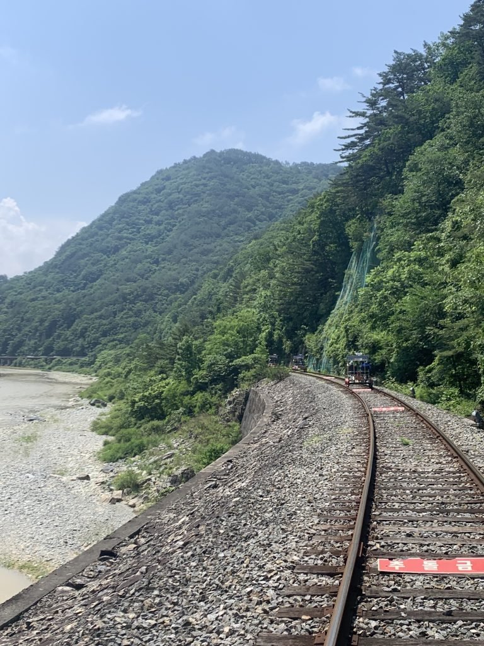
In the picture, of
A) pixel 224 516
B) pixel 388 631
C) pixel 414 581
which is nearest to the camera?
pixel 388 631

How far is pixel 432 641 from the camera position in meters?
4.23

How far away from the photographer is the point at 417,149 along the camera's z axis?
149ft

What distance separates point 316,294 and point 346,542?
165 ft

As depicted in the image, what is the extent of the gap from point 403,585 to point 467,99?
4020 cm

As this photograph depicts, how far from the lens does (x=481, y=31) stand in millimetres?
49719

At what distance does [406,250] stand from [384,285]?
5539 mm

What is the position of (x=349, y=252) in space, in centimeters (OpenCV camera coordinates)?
(1137, -743, 5566)

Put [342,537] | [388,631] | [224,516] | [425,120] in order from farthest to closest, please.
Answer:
[425,120] > [224,516] > [342,537] > [388,631]

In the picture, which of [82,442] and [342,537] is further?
[82,442]

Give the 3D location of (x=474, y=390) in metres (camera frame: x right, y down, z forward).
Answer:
(8.83, 2.55, 20.02)

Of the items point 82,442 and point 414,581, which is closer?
point 414,581

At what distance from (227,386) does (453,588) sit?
3578 cm

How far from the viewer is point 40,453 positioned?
1368 inches

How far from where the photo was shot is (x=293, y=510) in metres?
7.95

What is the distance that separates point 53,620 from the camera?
6480 millimetres

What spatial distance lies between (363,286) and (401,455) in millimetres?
34352

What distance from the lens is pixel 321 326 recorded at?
168ft

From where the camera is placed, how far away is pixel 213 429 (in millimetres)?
30328

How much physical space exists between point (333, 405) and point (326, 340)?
27417 mm

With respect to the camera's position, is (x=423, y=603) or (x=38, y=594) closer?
(x=423, y=603)

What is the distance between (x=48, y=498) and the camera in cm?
2427

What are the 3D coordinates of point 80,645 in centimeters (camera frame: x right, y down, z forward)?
(-155, 310, 505)
